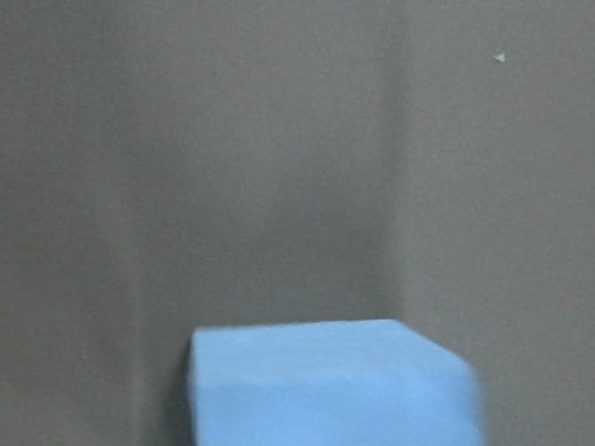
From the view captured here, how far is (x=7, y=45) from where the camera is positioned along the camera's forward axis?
0.647 ft

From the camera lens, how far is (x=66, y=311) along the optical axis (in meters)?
0.201

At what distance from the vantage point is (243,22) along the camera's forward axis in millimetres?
199

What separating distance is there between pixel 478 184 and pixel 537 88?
1.36 inches

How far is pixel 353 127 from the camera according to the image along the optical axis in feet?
0.660

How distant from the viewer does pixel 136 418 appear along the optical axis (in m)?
0.203

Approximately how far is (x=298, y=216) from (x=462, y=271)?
0.052 m

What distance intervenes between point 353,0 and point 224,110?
0.166ft

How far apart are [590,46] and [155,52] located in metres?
0.132

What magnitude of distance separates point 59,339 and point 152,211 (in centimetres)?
4.5

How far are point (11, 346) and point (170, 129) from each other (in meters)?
0.077

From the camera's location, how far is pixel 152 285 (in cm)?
20.2

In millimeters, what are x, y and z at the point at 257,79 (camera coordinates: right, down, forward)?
(-12, -42, 200)

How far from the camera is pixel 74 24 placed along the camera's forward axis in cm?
19.7

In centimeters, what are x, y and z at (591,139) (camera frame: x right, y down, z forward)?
(9.1, -2.6, 20.4)

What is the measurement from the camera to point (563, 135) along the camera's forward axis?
0.668 ft

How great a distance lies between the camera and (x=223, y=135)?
20.0 centimetres

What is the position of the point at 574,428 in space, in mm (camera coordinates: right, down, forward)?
(85, 63, 208)
